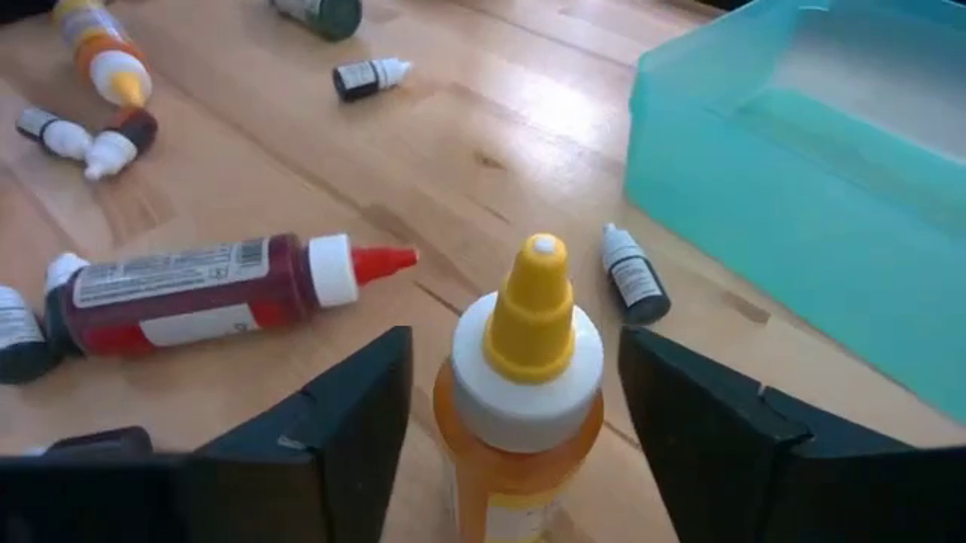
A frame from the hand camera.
Towing the orange bottle at (x=518, y=400) and the white cap at (x=329, y=249) away from the lens together, is the orange bottle at (x=518, y=400) the trailing one?
Answer: yes
Which would a lidar pulse from the camera bounce back from later: the white cap at (x=329, y=249) or the orange bottle at (x=518, y=400)?
Answer: the white cap
Is the white cap at (x=329, y=249) lost if only the right half of the frame is kept?
Answer: yes
Which way would a fan aimed from the orange bottle at (x=518, y=400) at the white cap at (x=329, y=249) push the air, right or left as seen by the camera?
Answer: left
